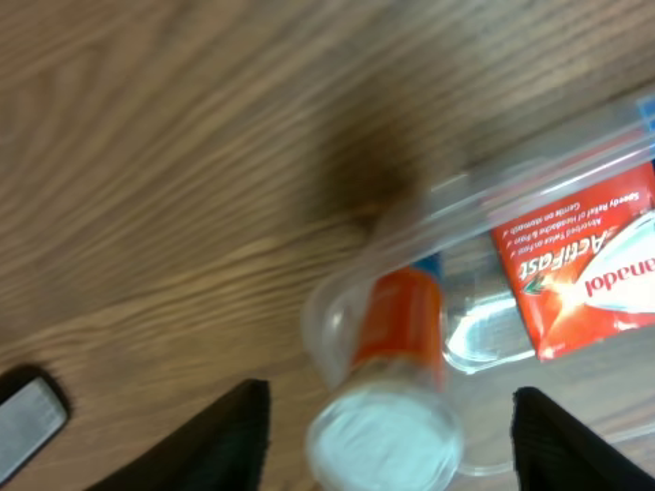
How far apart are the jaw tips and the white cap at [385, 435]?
0.4in.
